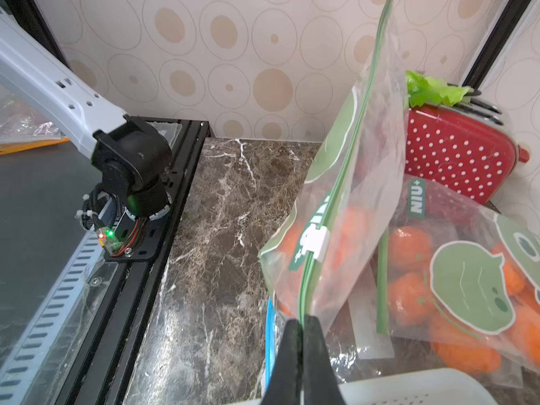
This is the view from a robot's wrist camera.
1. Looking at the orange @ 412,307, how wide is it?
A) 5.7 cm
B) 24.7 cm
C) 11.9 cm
A
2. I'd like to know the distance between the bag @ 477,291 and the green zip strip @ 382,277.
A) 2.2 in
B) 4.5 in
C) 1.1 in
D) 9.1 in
B
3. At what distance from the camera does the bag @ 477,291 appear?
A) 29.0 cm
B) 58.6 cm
A
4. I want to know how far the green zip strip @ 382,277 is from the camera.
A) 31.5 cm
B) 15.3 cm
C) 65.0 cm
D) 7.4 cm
A
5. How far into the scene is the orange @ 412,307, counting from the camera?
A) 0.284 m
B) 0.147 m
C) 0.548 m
A
